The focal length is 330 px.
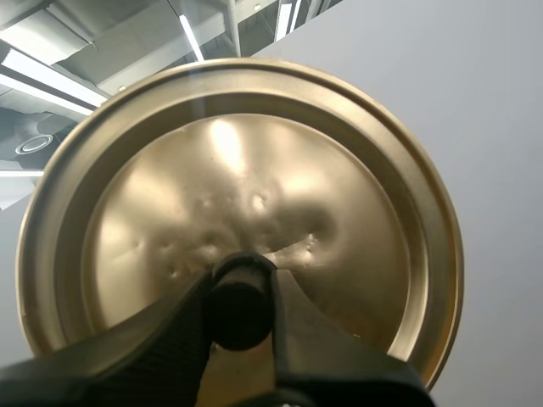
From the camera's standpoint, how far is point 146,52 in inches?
71.68

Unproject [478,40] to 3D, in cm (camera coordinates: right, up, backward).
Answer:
(21.9, 17.7, -35.6)

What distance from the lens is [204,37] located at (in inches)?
73.18

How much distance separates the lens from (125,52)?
1.736 metres

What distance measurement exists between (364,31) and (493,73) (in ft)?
0.485

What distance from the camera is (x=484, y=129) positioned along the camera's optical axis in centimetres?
35.5

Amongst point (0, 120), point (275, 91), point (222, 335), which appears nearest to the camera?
point (222, 335)

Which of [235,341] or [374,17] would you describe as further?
[374,17]

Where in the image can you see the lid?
[254,169]

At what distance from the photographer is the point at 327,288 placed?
165mm

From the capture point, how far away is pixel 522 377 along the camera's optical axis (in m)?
0.374

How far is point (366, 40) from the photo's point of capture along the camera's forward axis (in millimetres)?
353

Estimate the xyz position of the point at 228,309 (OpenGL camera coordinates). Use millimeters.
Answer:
(-17, -36, -112)

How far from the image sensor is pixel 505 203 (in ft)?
1.172

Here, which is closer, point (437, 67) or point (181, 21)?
point (437, 67)

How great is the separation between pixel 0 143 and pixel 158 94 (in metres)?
1.737

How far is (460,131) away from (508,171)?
70 mm

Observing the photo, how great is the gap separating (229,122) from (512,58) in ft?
1.170
